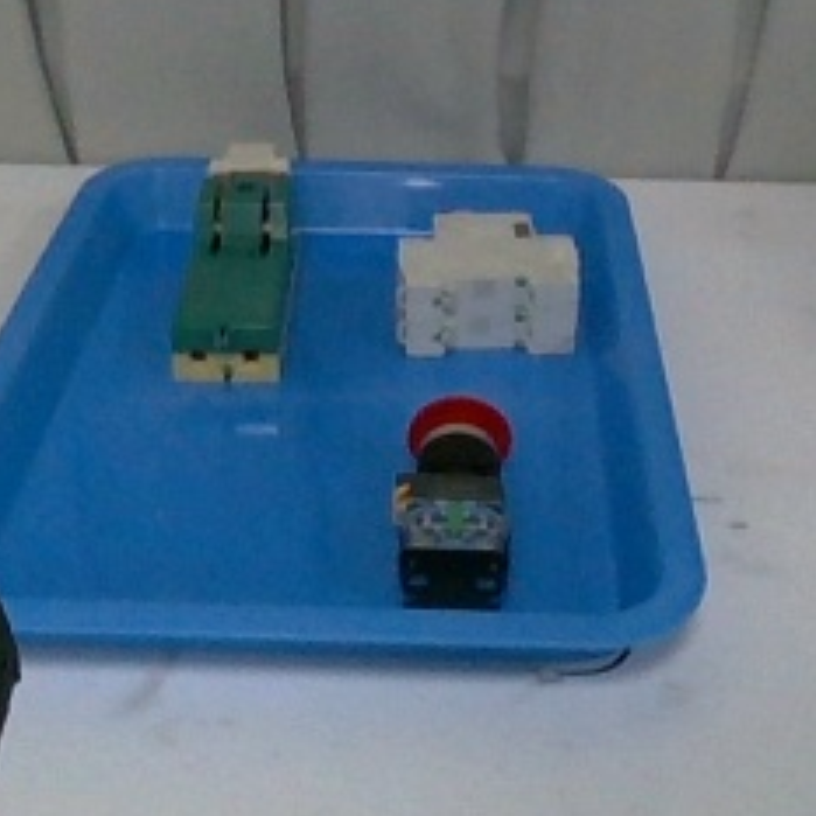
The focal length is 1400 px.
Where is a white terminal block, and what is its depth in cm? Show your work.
Position in the image: (485, 295)
Endpoints: (397, 283), (579, 283)
Apparent size = 579 − 397 = 182 px
True size ≈ 7.5 cm
Distance = focal length × true size / apparent size = 1400 × 7.5 / 182 = 57.7 cm
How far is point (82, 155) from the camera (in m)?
0.730
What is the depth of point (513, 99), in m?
0.718
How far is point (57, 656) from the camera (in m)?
0.443
